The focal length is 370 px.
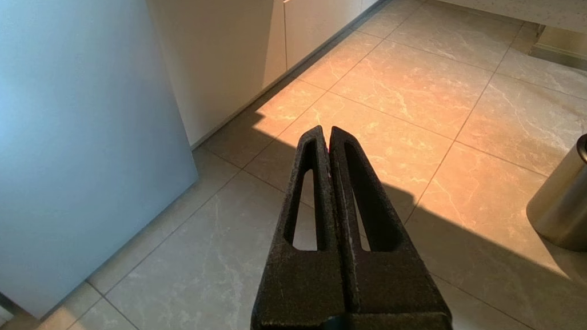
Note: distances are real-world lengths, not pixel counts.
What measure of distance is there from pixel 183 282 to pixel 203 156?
52.0cm

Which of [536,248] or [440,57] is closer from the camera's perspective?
[536,248]

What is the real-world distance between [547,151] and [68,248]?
1710 mm

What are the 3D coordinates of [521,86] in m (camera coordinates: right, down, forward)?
(1.096, -0.379, 1.746)

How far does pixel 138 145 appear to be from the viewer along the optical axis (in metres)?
1.064

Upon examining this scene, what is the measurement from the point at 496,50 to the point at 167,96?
1771 mm

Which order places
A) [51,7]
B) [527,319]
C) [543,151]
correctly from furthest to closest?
[543,151] > [527,319] > [51,7]

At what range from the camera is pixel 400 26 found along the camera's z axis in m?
2.164

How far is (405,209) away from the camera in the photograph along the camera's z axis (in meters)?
1.290

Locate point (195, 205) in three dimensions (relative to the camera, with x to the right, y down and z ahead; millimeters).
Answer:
(-348, 143, 1323)

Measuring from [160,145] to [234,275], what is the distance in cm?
45.8

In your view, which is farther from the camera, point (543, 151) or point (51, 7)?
point (543, 151)

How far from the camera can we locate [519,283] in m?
1.111

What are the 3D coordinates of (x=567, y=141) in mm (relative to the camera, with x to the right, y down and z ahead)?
(1115, -94, 1484)

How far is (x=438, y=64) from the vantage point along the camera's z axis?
74.32 inches

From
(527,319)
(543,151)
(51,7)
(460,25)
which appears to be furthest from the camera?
(460,25)

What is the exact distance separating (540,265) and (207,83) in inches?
48.84

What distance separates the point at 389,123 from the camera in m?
1.597

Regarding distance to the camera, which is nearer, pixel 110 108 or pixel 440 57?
pixel 110 108

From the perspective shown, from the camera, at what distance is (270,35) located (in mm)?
1476

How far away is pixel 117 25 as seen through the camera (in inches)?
33.49

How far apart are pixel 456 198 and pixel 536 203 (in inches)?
9.68

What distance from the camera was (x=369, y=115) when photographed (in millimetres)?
1636
